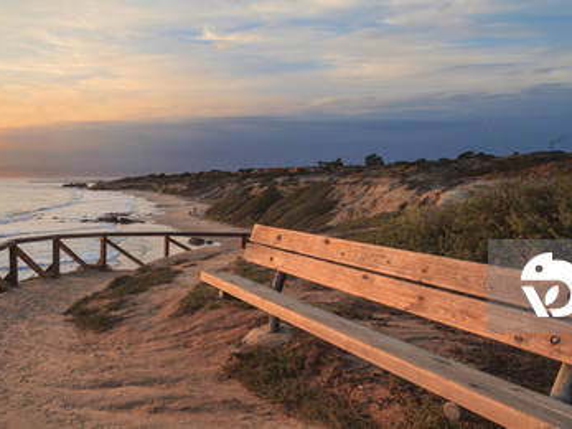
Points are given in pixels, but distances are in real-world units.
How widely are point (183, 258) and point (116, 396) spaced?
329 inches

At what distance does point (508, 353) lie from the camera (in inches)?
168

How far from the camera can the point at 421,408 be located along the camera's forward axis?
3505 mm

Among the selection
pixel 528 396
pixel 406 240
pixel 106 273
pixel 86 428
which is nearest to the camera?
pixel 528 396

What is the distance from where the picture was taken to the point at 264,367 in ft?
14.7

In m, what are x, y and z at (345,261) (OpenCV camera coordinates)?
(0.50, 0.41, 4.64)

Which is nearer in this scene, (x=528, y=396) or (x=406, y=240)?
(x=528, y=396)

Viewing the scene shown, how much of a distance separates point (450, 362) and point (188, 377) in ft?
7.69

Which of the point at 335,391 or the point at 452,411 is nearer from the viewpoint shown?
the point at 452,411

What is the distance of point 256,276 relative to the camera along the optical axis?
8.86 meters

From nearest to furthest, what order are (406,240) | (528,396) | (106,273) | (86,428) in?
(528,396)
(86,428)
(406,240)
(106,273)

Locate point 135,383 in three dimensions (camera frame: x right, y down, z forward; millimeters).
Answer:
(-1360, 1524, 4561)

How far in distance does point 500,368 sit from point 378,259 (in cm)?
116

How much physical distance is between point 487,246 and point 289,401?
2821mm

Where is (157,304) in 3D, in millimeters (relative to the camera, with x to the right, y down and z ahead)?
(-2027, 1407, 7952)

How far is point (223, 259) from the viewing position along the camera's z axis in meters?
12.5

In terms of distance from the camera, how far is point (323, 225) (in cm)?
2205

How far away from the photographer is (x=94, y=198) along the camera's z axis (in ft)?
232

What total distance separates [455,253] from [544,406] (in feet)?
10.2

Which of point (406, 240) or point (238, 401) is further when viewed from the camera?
point (406, 240)

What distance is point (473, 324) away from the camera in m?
3.46

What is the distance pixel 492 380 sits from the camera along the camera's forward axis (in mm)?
3055

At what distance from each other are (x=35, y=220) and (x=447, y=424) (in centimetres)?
3917
